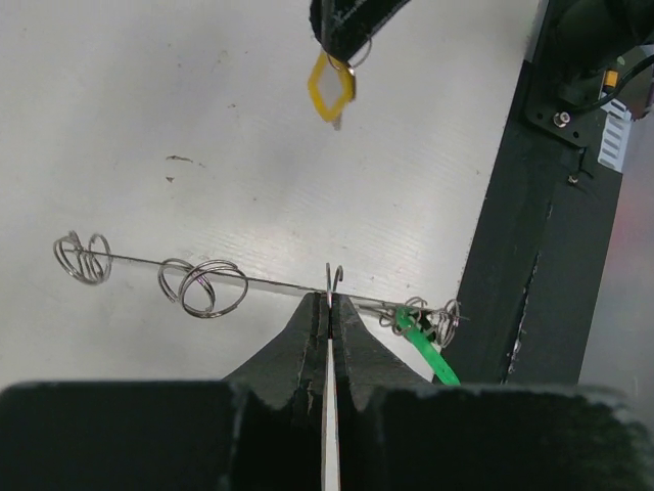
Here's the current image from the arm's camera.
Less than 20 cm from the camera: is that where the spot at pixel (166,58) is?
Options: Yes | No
No
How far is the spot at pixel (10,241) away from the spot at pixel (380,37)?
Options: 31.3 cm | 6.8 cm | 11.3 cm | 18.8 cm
31.3 cm
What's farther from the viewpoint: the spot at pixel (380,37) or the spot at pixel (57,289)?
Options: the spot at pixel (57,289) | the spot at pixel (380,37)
the spot at pixel (380,37)
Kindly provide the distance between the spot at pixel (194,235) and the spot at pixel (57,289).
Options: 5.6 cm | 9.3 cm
9.3 cm
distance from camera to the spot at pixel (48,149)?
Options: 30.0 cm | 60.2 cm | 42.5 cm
30.0 cm
